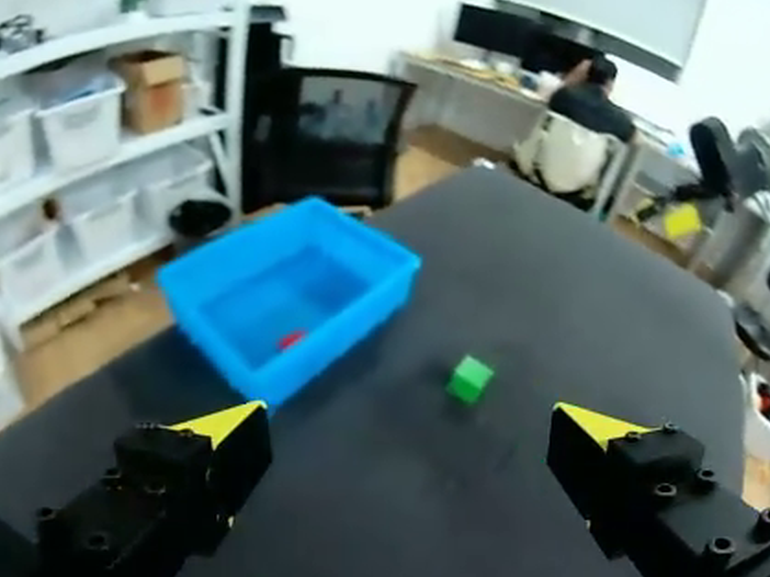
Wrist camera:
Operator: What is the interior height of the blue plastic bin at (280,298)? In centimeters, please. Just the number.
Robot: 6.8
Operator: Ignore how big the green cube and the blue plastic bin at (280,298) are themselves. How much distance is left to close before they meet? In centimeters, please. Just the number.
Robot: 9.0
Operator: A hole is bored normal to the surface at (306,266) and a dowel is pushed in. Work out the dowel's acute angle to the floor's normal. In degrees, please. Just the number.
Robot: 3
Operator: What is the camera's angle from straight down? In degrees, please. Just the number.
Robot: 49
